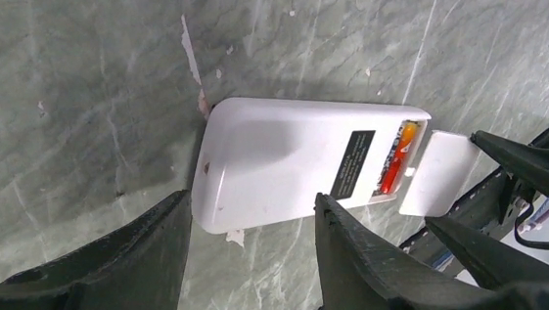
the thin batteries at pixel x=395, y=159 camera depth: 219 millimetres
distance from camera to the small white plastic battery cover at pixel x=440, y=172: 222 millimetres
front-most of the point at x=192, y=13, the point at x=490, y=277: the point at x=192, y=13
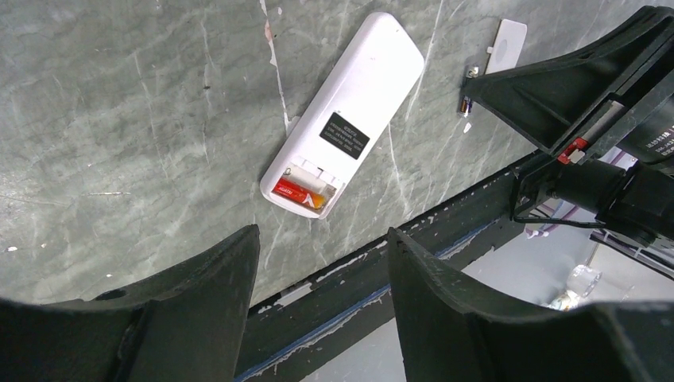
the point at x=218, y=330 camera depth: 97 millimetres
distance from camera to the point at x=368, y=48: 199 millimetres
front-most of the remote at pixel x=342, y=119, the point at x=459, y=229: the remote at pixel x=342, y=119
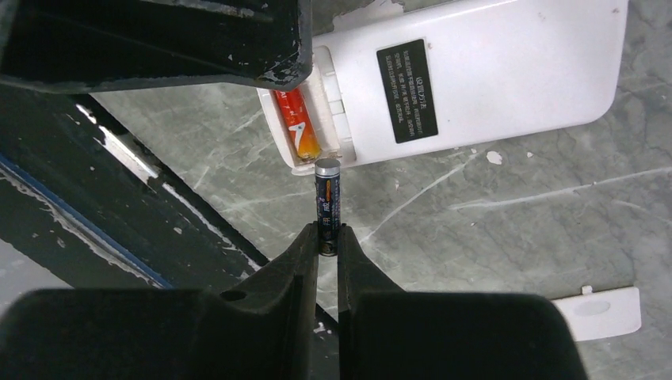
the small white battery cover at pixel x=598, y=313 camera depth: 194 millimetres
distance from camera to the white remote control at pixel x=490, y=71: 123 millimetres
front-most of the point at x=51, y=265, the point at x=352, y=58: the point at x=352, y=58
